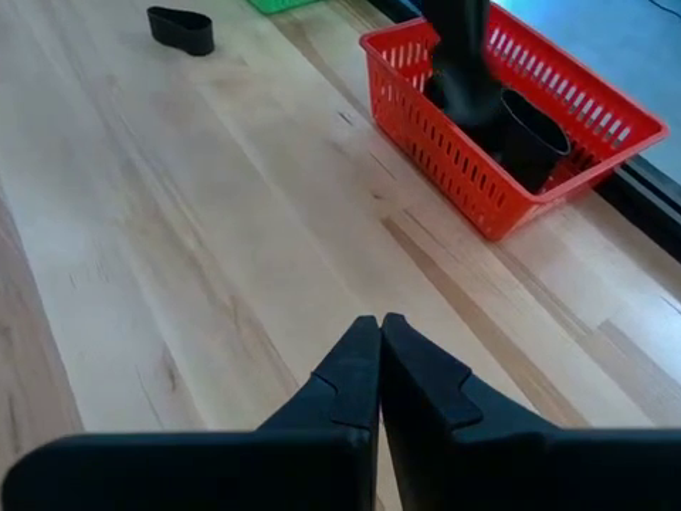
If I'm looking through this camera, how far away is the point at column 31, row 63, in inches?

~12.9 in

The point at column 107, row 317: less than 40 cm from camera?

Yes

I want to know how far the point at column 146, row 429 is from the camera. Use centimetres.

~19.8 cm

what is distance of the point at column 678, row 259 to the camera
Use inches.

~10.8 in

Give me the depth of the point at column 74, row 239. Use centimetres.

~24.8 cm

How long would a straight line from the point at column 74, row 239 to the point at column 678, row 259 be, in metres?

~0.348 m

